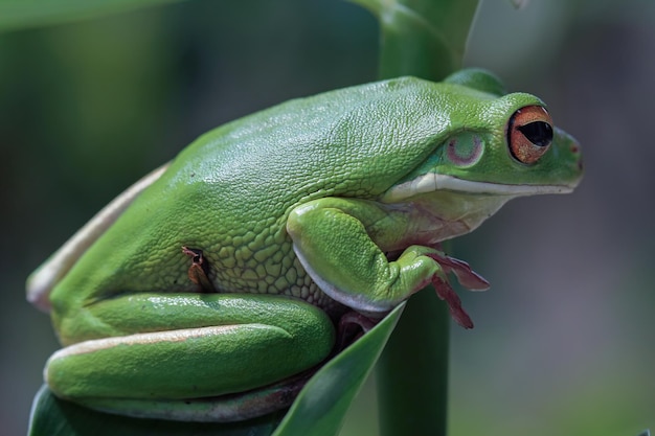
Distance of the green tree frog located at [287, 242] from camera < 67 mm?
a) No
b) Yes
a
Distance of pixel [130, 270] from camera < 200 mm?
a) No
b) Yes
b
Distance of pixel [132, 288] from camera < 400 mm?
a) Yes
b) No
a
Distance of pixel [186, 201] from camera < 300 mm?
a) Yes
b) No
a
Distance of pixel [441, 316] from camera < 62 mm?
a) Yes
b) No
b
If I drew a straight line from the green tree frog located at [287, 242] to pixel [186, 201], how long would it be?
17 mm
